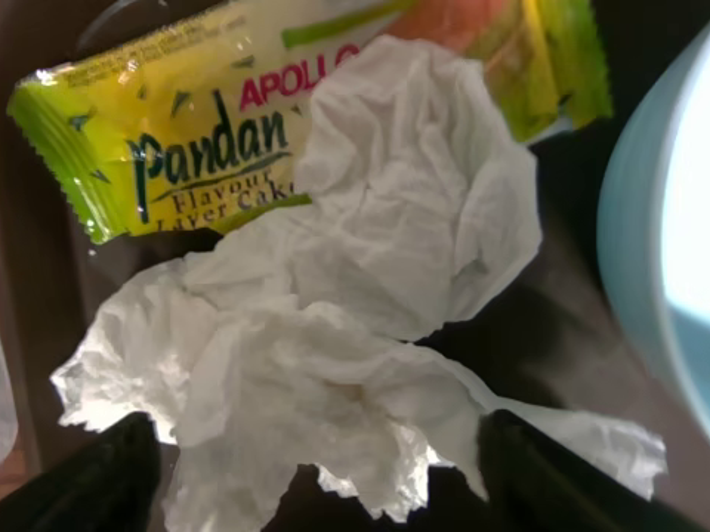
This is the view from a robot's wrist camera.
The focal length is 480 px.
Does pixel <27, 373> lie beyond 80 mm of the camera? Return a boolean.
true
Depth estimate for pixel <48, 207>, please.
Approximately 13 cm.
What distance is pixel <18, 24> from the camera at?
13 cm.
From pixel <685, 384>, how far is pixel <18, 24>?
approx 18 cm
